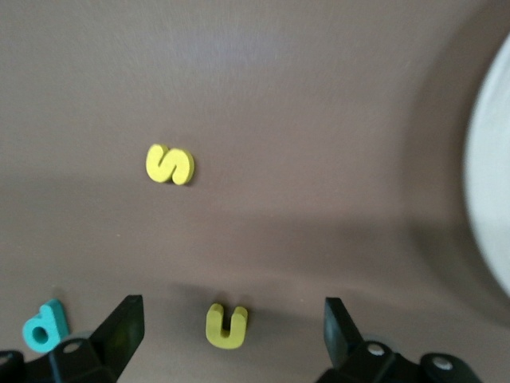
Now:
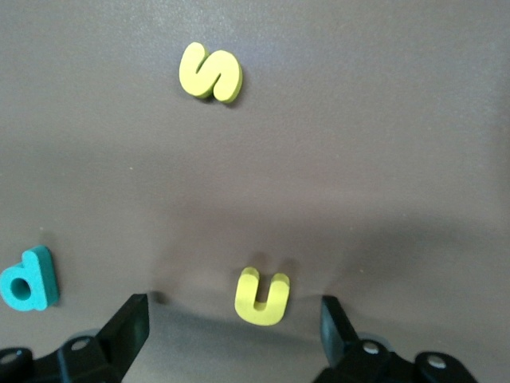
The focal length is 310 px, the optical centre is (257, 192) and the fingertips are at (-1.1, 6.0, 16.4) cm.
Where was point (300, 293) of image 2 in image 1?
[257, 320]
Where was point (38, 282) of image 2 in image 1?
[53, 328]
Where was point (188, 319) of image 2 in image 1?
[173, 348]
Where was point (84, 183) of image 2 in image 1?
[83, 249]
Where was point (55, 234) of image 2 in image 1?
[64, 289]
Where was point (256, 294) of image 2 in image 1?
[222, 324]
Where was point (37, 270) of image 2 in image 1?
[52, 319]
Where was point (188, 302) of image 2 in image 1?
[172, 336]
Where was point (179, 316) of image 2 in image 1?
[166, 345]
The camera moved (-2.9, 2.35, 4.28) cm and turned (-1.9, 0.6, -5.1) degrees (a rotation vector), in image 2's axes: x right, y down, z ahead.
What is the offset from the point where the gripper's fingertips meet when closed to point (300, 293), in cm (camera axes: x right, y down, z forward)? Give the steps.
In image 1: (257, 320)
Lens distortion: small
Without the rotation = (257, 320) rotated by (1.9, -0.6, 5.1) degrees = (243, 308)
Disparity in x = 243 − 300 = -57 px
Pixels from centre = 243 − 257 = -14 px
Depth = (focal length × move right − pixels from centre × move ahead) ÷ disparity = (310 × (-2.9) − (-14) × 4.28) ÷ (-57) = (-899 − (-59.92)) ÷ (-57) = -839.08 ÷ (-57) = 14.7 cm
Right of the camera = (x − centre x) × depth ÷ focal length = (300 − 257) × 14.7 ÷ 310 = 2.0 cm
Down from the camera = (y − centre y) × depth ÷ focal length = (293 − 192) × 14.7 ÷ 310 = 4.8 cm
Offset = (right, down, depth) − fingertips = (2.0, 4.8, 14.7) − (-1.1, 6.0, 16.4) = (3.1, -1.2, -1.7) cm
Between the fingers? maybe
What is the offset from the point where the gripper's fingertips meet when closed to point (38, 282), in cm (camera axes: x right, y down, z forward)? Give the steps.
In image 1: (53, 328)
Lens distortion: small, but the point shifts too little to triangulate reliably
Estimated depth ≈ 15.1 cm
Right of the camera = (x − centre x) × depth ÷ focal length = (38 − 257) × 15.1 ÷ 310 = -10.7 cm
Down from the camera = (y − centre y) × depth ÷ focal length = (282 − 192) × 15.1 ÷ 310 = 4.4 cm
Offset = (right, down, depth) − fingertips = (-10.7, 4.4, 15.1) − (-1.1, 6.0, 16.4) = (-9.6, -1.6, -1.3) cm
Between the fingers? no
